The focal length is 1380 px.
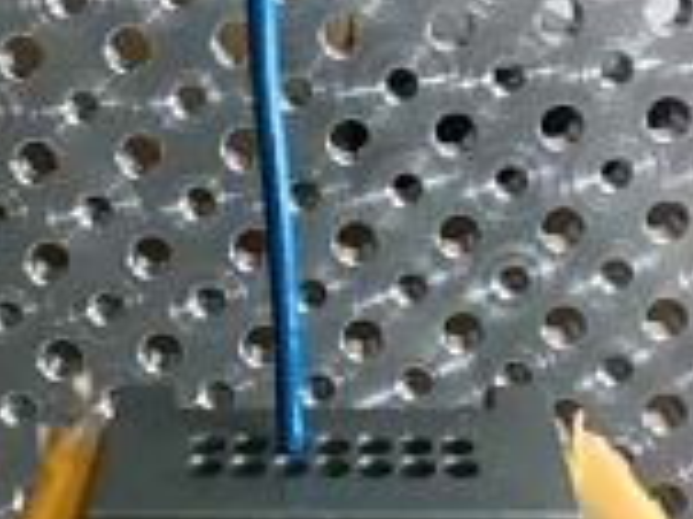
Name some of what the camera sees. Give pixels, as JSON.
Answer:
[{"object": "connector", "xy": [337, 489]}]

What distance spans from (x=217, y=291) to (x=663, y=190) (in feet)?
0.291

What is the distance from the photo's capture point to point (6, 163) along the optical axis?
0.261 metres

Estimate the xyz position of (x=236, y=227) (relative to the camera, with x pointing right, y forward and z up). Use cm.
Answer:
(-2.1, 26.6, 0.6)

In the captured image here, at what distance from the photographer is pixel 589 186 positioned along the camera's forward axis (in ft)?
0.871

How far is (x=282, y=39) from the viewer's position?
25.6 centimetres

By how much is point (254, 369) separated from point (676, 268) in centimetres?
8.5

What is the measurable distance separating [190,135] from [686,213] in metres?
0.096

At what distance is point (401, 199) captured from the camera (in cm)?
26.7

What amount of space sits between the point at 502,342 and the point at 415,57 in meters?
0.059

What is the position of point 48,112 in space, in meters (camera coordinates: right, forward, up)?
(-0.056, 0.258, 0.028)

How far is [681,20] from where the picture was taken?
0.259 metres

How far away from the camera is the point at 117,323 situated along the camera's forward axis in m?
0.271

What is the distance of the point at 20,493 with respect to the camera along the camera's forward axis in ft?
0.925

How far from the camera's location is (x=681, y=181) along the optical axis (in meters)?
0.266
